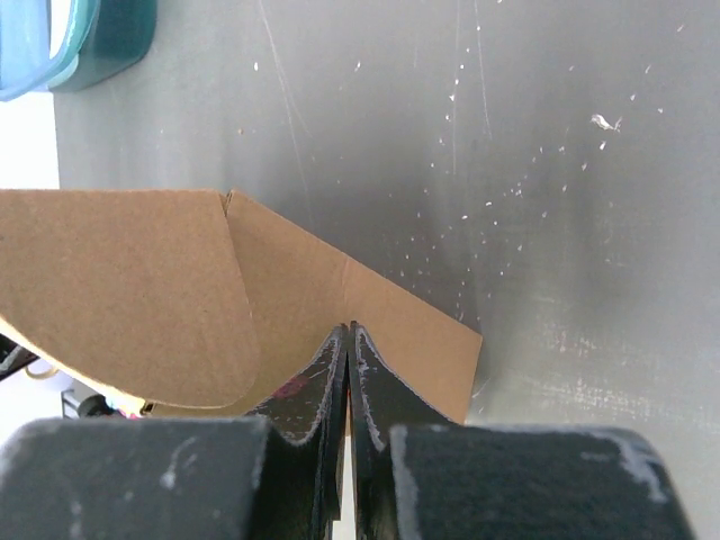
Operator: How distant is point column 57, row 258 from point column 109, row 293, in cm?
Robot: 1.3 centimeters
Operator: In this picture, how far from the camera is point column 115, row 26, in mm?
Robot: 434 millimeters
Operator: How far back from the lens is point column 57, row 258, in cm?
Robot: 9.9 centimeters
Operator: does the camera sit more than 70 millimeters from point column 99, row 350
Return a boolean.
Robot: True
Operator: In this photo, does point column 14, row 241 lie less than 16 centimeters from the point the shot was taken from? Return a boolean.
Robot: True
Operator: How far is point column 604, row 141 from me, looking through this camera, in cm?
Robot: 20.3 centimeters
